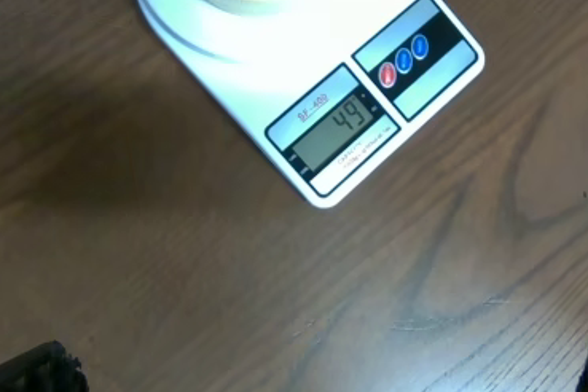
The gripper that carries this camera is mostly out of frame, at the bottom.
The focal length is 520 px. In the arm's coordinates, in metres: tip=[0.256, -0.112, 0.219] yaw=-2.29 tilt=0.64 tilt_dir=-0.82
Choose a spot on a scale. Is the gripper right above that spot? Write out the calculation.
Scale: pixel (332, 75)
Going straight down, the gripper lands at: (302, 319)
Gap right in the image ≈ 0.014 m
Gap up in the image ≈ 0.149 m
Image right, in the arm's axes = (cos(yaw), sin(yaw)) = (cos(-2.29), sin(-2.29)) = (-0.659, -0.752)
Image up, in the arm's axes = (-sin(yaw), cos(yaw)) = (0.752, -0.659)
Move = gap right * image right + gap up * image up = 0.014 * (-0.659, -0.752) + 0.149 * (0.752, -0.659) = (0.103, -0.109) m
Goal = tip + move = (0.256, -0.112) + (0.103, -0.109) = (0.359, -0.221) m
Distance to move = sqrt(0.103^2 + (-0.109)^2) = 0.150 m
Lined up (within 0.02 m)? 0.150 >= 0.02, so no
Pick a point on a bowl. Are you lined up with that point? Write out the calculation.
Bowl: pixel (228, 0)
Going straight down, the gripper lands at: (302, 319)
Gap right in the image ≈ -0.044 m
Gap up in the image ≈ 0.165 m
Image right, in the arm's axes = (cos(yaw), sin(yaw)) = (cos(-2.29), sin(-2.29)) = (-0.659, -0.752)
Image up, in the arm's axes = (-sin(yaw), cos(yaw)) = (0.752, -0.659)
Move = gap right * image right + gap up * image up = -0.044 * (-0.659, -0.752) + 0.165 * (0.752, -0.659) = (0.153, -0.076) m
Goal = tip + move = (0.256, -0.112) + (0.153, -0.076) = (0.409, -0.188) m
Distance to move = sqrt(0.153^2 + (-0.076)^2) = 0.171 m
Lined up (within 0.02 m)? 0.171 >= 0.02, so no
